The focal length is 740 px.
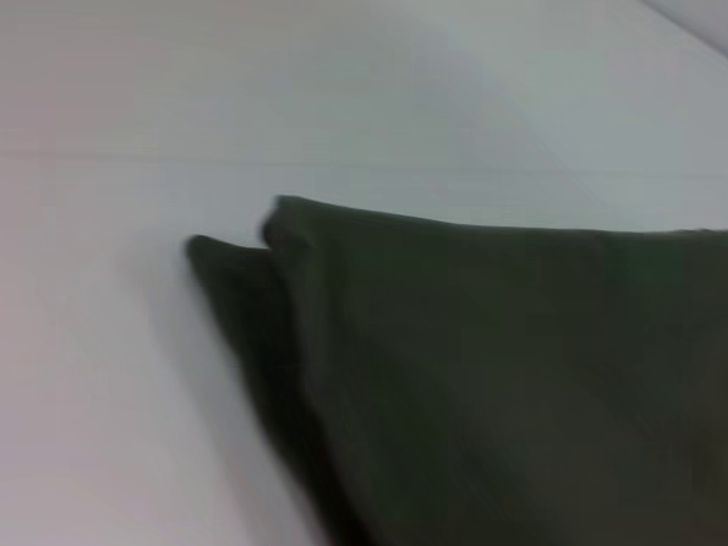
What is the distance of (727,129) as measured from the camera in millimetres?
726

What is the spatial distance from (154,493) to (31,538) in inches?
1.45

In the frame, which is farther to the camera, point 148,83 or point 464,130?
point 464,130

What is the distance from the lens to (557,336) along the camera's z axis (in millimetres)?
364

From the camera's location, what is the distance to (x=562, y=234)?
445 millimetres

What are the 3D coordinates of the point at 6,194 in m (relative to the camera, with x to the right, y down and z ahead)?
(-0.155, -0.034, 0.326)

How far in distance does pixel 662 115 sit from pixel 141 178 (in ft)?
1.70

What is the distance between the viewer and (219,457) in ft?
0.83

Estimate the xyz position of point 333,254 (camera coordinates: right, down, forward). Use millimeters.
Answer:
(-15, -9, 356)

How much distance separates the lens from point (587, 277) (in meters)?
0.42

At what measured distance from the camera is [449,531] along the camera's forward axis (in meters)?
0.26

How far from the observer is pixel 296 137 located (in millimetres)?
444

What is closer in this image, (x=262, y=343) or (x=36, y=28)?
(x=262, y=343)

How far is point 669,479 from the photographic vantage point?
1.018 ft

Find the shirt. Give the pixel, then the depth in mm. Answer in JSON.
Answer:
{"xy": [529, 377], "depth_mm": 332}

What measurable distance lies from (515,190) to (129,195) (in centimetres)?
24.5

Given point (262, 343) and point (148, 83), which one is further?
point (148, 83)

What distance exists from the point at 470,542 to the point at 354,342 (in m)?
0.09
